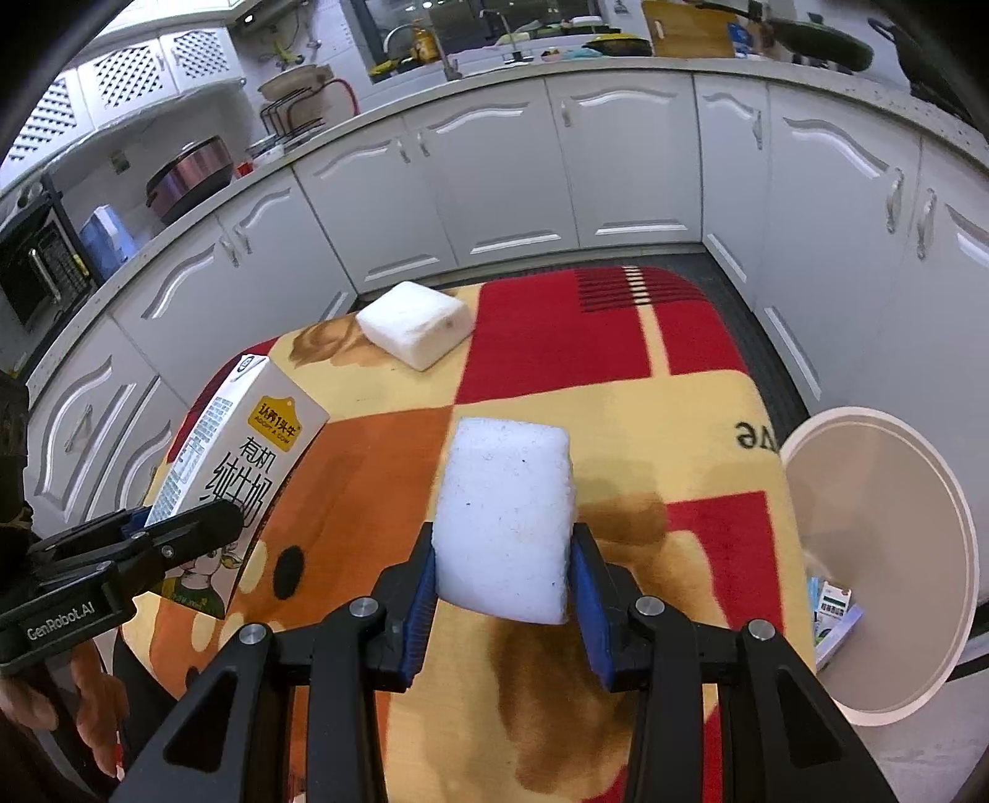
Q: To get to the milk carton at (x=259, y=422) in this view, which way must the white foam block at (x=502, y=522) slide, left or right?
A: Left.
Q: Considering the gripper fingers open to 7.4 cm, is the white foam block at (x=502, y=522) too wide to fit between them? (Y/N)
A: N.
Q: Does the white foam block at (x=502, y=522) lie farther from the camera than the milk carton at (x=259, y=422), or closer to it?
A: Closer.
